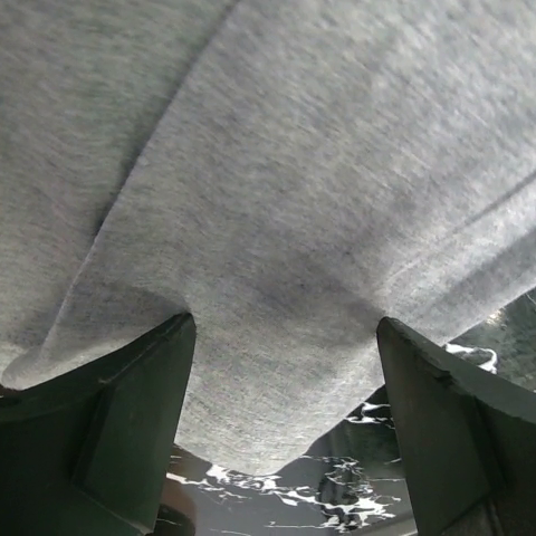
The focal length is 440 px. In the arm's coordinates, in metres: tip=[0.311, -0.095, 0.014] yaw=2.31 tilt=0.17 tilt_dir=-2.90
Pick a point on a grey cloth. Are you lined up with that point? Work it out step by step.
Grey cloth: pixel (353, 162)
Going straight down, the gripper lands at: (283, 327)
Gap right in the image ≈ 0.018 m
Gap up in the image ≈ 0.060 m
Image right, in the arm's axes = (cos(yaw), sin(yaw)) = (cos(2.31), sin(2.31)) = (-0.674, 0.739)
Image up, in the arm's axes = (-sin(yaw), cos(yaw)) = (-0.739, -0.674)
Move = gap right × image right + gap up × image up = 0.018 × (-0.674, 0.739) + 0.060 × (-0.739, -0.674) = (-0.056, -0.027) m
Goal = tip + move = (0.311, -0.095) + (-0.056, -0.027) = (0.255, -0.122) m
Distance to move = √((-0.056)² + (-0.027)²) = 0.062 m
Lined up (within 0.02 m)? 0.062 ≥ 0.02, so no
